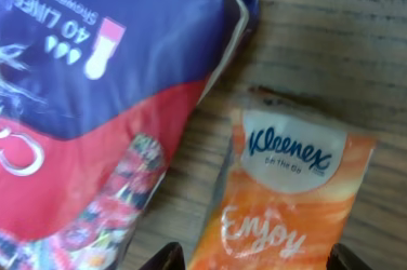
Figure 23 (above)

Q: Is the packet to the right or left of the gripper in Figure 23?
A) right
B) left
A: A) right
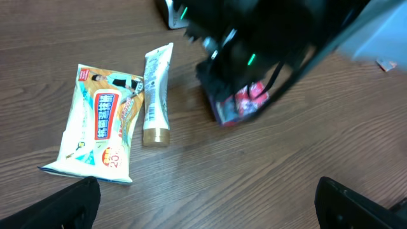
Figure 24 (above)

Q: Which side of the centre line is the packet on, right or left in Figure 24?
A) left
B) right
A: A) left
